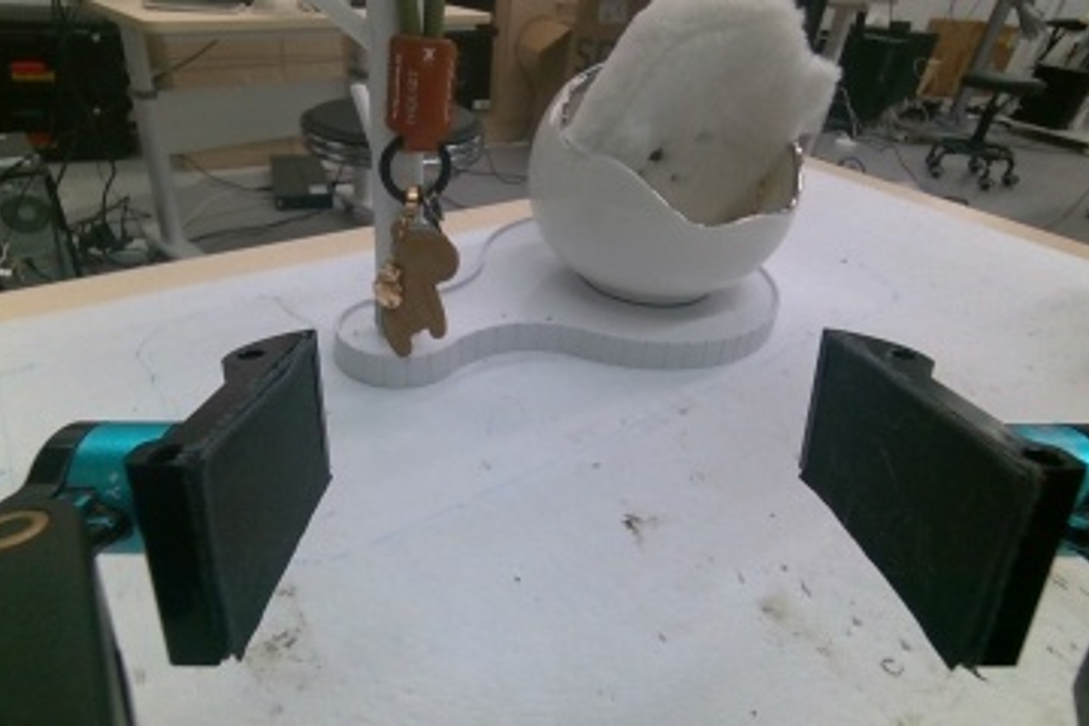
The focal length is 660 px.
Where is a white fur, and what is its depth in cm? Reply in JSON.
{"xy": [709, 89], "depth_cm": 28.6}
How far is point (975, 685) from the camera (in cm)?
18.7
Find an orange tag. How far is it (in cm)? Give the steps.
Location: (421, 55)
Edge pixels: (388, 91), (448, 95)
Size in the image = sqrt((448 - 388)^2 + (95 - 91)^2) = 60 px
True size: about 2.1 cm
Depth = focal length * true size / size in the image = 660 * 2.1 / 60 = 23.1 cm
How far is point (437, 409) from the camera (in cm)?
27.3
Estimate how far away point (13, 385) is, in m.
0.266
